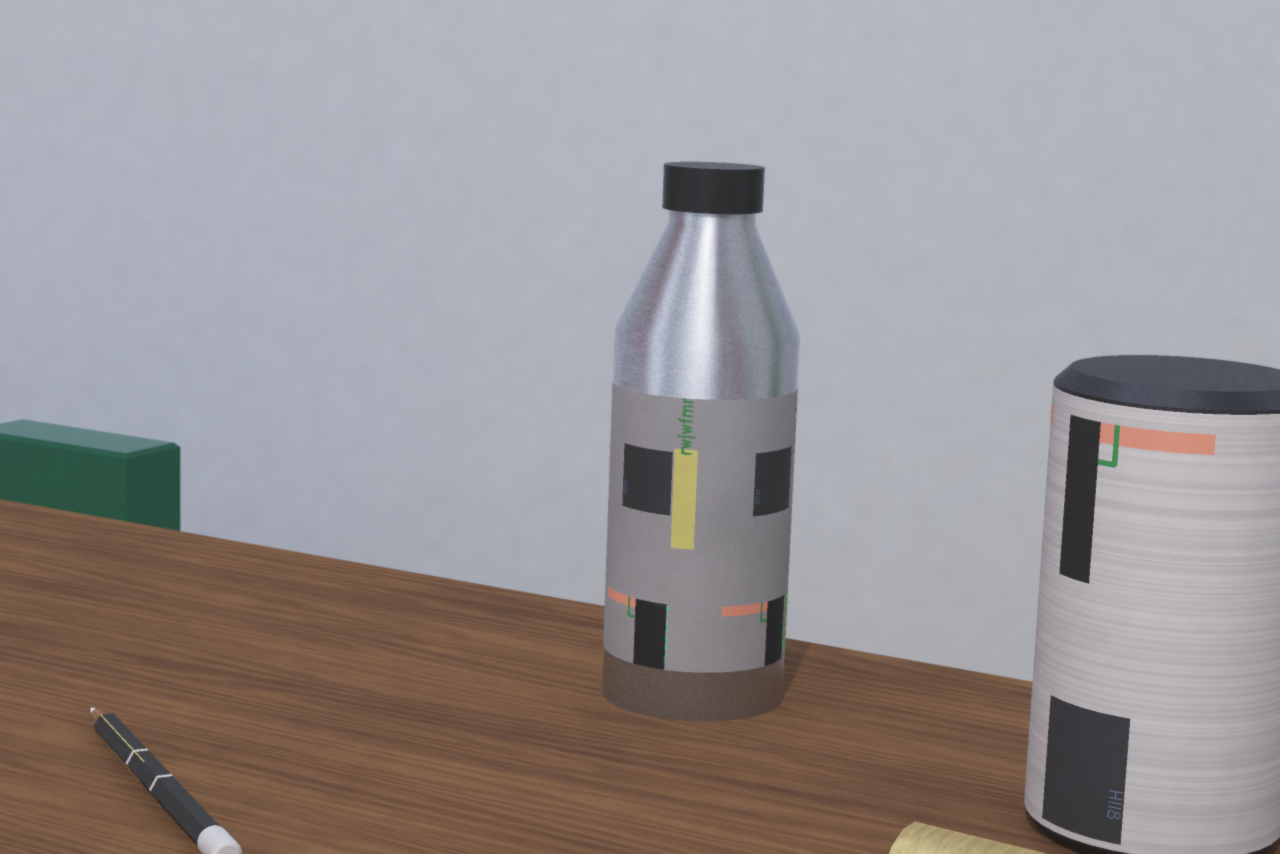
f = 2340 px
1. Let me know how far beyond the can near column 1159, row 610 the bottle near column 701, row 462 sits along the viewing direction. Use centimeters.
10.9
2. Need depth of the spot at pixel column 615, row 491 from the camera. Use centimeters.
69.8
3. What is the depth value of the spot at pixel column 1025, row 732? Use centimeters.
69.4
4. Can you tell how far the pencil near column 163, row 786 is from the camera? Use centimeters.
60.0
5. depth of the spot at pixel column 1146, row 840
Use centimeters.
58.1
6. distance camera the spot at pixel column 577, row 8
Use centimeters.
312.0
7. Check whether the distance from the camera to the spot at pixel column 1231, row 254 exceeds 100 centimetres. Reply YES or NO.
YES
